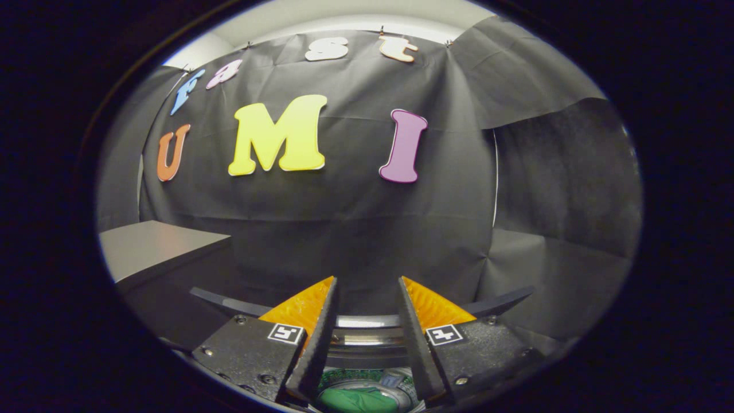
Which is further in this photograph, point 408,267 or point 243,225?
point 408,267

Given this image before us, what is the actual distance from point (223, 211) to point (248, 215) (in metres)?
0.13

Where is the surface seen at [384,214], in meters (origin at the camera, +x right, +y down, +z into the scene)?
(0.042, 0.021, 0.641)

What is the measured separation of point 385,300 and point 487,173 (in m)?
0.71

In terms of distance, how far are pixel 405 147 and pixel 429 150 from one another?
9.5cm

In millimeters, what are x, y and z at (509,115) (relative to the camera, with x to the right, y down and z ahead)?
(457, -357, 399)

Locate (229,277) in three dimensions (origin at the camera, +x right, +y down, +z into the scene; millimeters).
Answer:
(-270, 148, 245)

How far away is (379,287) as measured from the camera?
2.264 feet

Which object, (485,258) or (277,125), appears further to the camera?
(485,258)

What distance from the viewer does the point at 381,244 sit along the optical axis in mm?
659

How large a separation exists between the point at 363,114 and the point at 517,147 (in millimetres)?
550

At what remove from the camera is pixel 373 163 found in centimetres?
59.1

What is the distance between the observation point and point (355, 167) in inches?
22.98

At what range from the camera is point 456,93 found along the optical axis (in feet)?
1.80

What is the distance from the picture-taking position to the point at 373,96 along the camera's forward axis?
54.0 centimetres

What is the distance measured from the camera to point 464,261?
1.958ft

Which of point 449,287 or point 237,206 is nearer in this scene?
point 237,206

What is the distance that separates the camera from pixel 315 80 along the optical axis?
0.49 m

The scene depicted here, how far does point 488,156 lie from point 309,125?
0.63m

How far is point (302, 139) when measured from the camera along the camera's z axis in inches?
20.46

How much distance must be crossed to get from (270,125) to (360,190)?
0.41 m
